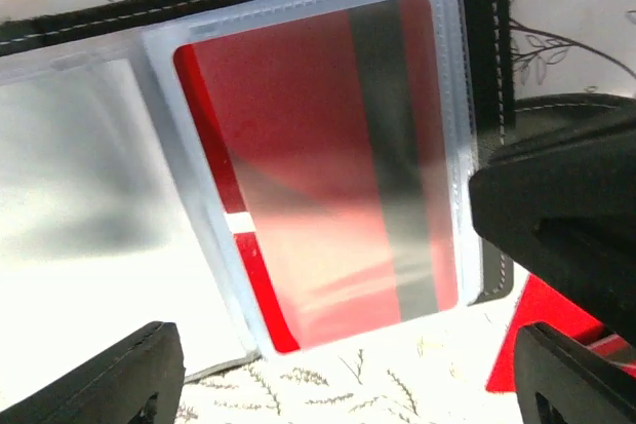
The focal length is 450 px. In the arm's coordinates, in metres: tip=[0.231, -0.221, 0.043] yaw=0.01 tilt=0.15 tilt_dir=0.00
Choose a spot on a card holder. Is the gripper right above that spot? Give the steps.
Card holder: at (64, 51)
Spot straight below the gripper: (336, 277)
Offset right in the picture ≈ -0.055 m
Offset up in the picture ≈ 0.059 m
Picture right, in the arm's axes = (cos(yaw), sin(yaw)) = (cos(0.01), sin(0.01)) = (1.000, 0.010)
Picture up, in the arm's axes = (-sin(yaw), cos(yaw)) = (-0.010, 1.000)
Move = offset right * picture right + offset up * picture up = -0.055 * (1.000, 0.010) + 0.059 * (-0.010, 1.000) = (-0.056, 0.058) m
New position = tip + move = (0.231, -0.221) + (-0.056, 0.058) = (0.175, -0.163) m
Length of the move = sqrt((-0.056)^2 + 0.058^2) = 0.081 m
Lined up (within 0.02 m)? 0.081 >= 0.02, so no
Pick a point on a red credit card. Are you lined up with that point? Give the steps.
Red credit card: at (312, 90)
Spot straight below the gripper: (336, 277)
Offset right in the picture ≈ -0.004 m
Offset up in the picture ≈ 0.049 m
Picture right, in the arm's axes = (cos(yaw), sin(yaw)) = (cos(0.01), sin(0.01)) = (1.000, 0.010)
Picture up, in the arm's axes = (-sin(yaw), cos(yaw)) = (-0.010, 1.000)
Move = offset right * picture right + offset up * picture up = -0.004 * (1.000, 0.010) + 0.049 * (-0.010, 1.000) = (-0.004, 0.049) m
New position = tip + move = (0.231, -0.221) + (-0.004, 0.049) = (0.227, -0.172) m
Length of the move = sqrt((-0.004)^2 + 0.049^2) = 0.049 m
Lined up (within 0.02 m)? 0.049 >= 0.02, so no
